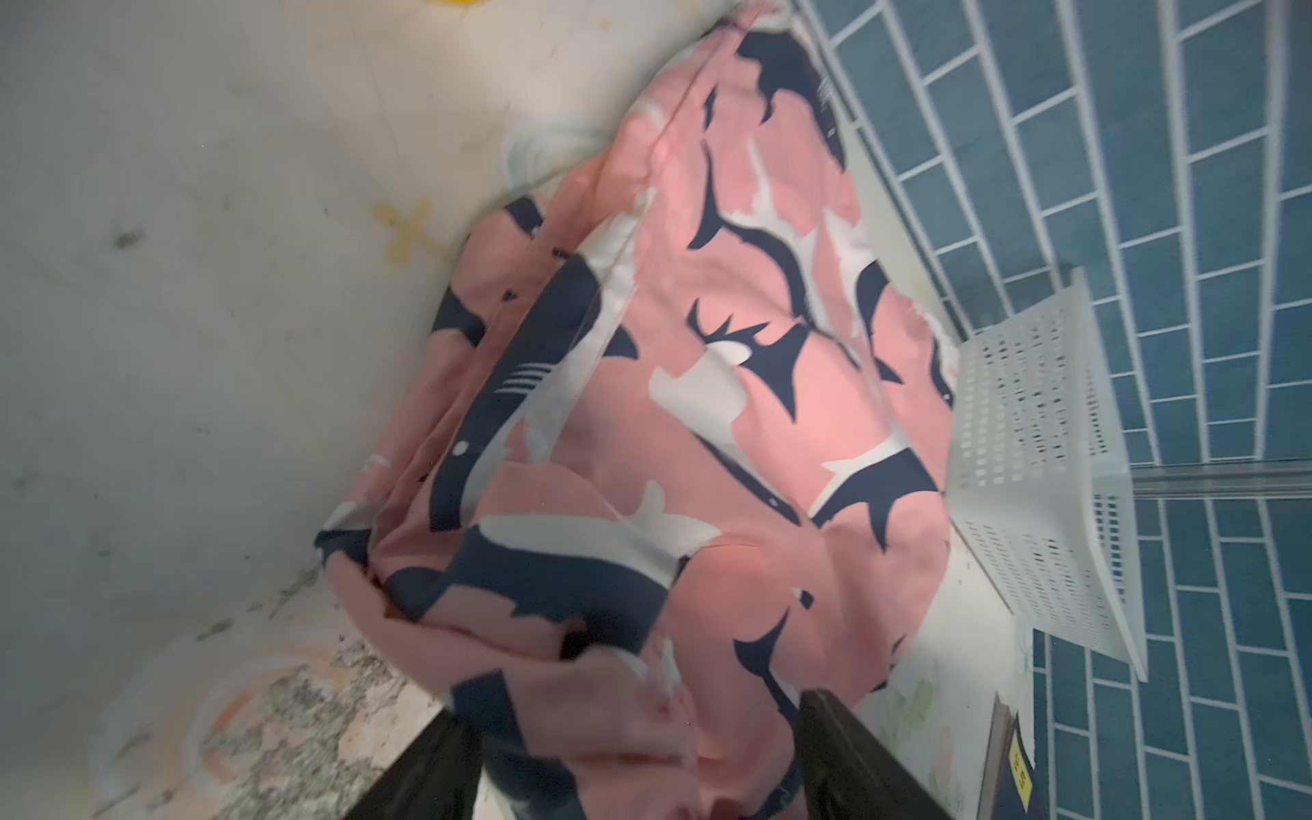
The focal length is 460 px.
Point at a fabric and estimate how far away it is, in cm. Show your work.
Location: (708, 414)
Endpoints: (486, 218), (879, 686)
Apparent span = sqrt((879 - 486)^2 + (686 - 218)^2) = 611 px
Physical span: about 27.6 cm
Distance from the camera = focal length * physical span / apparent span = 460 * 27.6 / 611 = 20.8 cm
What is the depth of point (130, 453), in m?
0.104
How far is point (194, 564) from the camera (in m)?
0.108
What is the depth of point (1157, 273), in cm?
42.1
